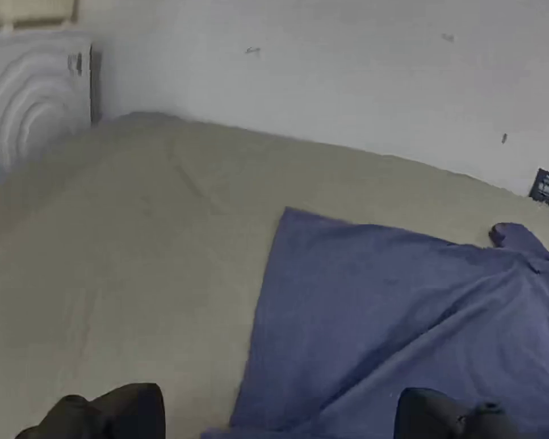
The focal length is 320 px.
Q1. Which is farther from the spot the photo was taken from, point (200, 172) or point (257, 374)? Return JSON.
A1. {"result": "point (200, 172)"}

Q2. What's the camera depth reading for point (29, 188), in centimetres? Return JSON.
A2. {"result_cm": 54.7}

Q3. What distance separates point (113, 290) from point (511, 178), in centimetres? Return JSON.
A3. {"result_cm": 138.7}

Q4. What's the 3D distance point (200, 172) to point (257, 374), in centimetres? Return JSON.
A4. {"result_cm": 48.1}

